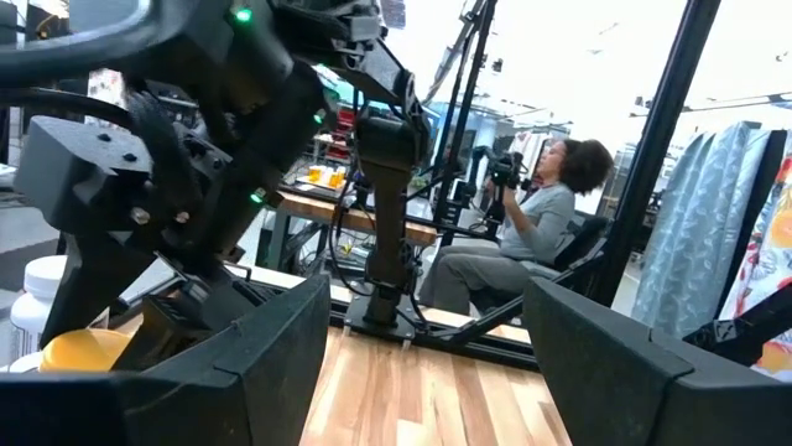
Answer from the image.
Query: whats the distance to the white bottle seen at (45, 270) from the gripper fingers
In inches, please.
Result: ~14.4 inches
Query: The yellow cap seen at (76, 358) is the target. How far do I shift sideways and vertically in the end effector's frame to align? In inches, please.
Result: Left: 7.5 inches, down: 3.6 inches
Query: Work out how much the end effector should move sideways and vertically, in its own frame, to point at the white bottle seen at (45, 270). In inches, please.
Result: Left: 11.7 inches, down: 3.5 inches
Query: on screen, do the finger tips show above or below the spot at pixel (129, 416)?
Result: Above
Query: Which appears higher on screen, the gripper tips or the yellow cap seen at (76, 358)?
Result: The gripper tips
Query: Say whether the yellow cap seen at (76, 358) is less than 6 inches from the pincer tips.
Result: No
